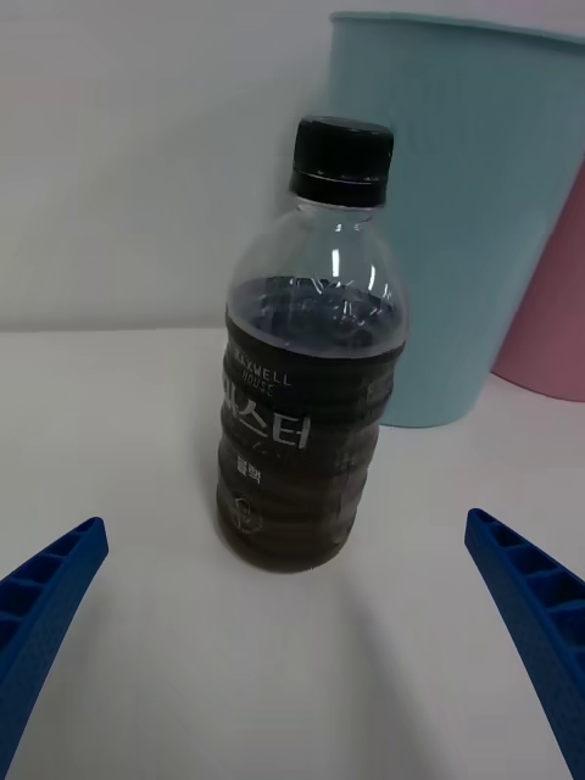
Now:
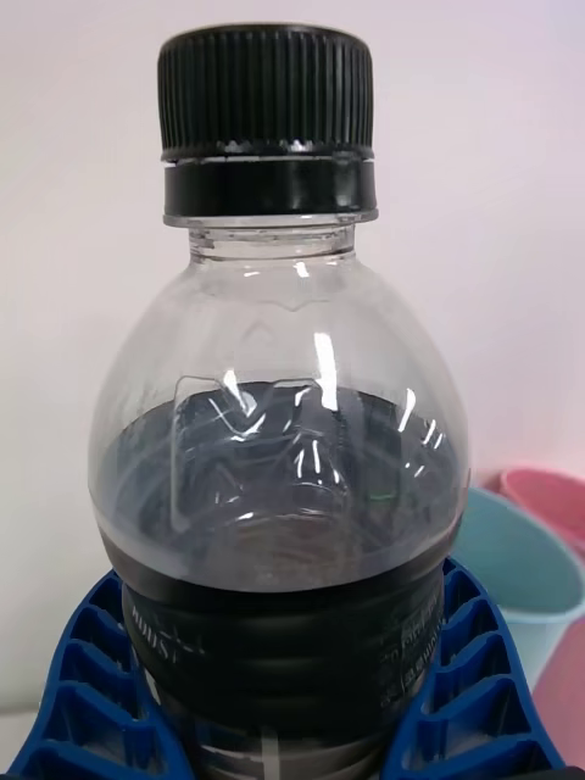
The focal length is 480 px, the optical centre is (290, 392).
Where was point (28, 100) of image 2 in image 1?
out of view
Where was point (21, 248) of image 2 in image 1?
out of view
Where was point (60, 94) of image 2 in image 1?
out of view
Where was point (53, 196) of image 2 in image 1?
out of view
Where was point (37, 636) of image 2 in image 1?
[70, 249]
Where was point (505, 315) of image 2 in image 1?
out of view
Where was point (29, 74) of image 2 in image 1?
out of view
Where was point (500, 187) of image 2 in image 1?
out of view
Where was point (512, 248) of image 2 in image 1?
out of view
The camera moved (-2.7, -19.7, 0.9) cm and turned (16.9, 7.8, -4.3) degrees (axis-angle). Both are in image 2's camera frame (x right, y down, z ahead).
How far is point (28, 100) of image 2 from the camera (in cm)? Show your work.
In image 1: out of view, so can't triangulate
Depth by eye: about 24.6 cm
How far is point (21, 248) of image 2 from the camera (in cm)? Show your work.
In image 1: out of view, so can't triangulate
Depth by eye: about 26.5 cm
